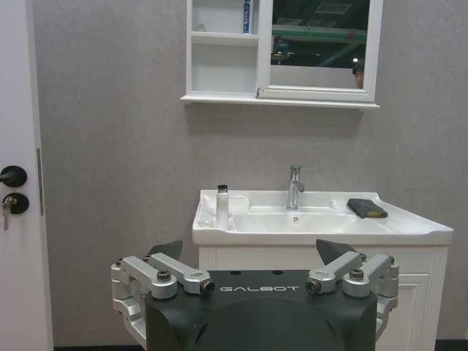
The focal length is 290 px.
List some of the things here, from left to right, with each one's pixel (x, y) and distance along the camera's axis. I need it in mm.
1. metal key: [9, 201], 690 mm
2. black door knob: [12, 176], 685 mm
3. black door knob: [18, 203], 699 mm
4. white door: [25, 319], 743 mm
5. white bottle: [222, 196], 905 mm
6. blue toothpaste box: [247, 27], 1166 mm
7. white sink: [256, 217], 1180 mm
8. chrome faucet: [295, 186], 1214 mm
9. white vanity cabinet: [298, 53], 1140 mm
10. dark gray cloth: [364, 208], 1167 mm
11. white door: [407, 322], 915 mm
12. white vanity cabinet: [412, 325], 917 mm

